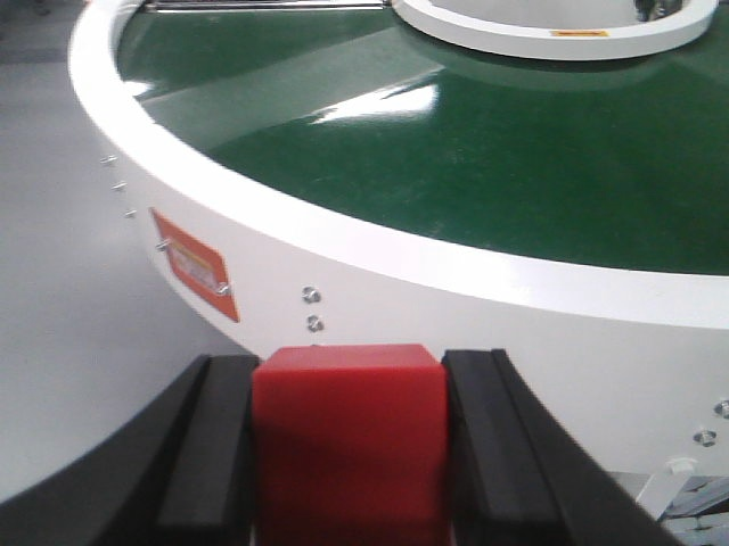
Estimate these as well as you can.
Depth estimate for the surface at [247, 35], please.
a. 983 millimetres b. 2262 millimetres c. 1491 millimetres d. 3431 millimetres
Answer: a
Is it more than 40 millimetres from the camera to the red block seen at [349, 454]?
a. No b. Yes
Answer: b
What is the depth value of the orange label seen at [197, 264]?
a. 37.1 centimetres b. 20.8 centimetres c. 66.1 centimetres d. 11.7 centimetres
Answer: c
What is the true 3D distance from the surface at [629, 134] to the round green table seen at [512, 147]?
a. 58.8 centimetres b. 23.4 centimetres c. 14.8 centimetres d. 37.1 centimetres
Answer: c
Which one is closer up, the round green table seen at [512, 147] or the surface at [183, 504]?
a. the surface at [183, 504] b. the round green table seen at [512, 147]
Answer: a
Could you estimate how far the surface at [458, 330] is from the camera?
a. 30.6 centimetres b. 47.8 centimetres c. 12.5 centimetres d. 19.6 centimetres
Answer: b
